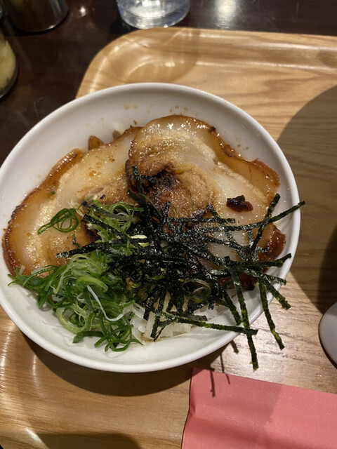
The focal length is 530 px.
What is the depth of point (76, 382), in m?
0.25
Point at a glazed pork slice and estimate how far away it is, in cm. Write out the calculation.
Position in the image: (203, 177)
Opposite edges: (137, 133), (283, 236)
Size in pixels = sqrt((283 - 137)**2 + (236 - 133)**2) = 179 px
Actual size ~ 8.3 cm
Depth = focal length * actual size / size in pixels = 530 * 8.3 / 179 = 24.6 cm
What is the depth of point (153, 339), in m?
0.23
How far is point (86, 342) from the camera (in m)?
0.23
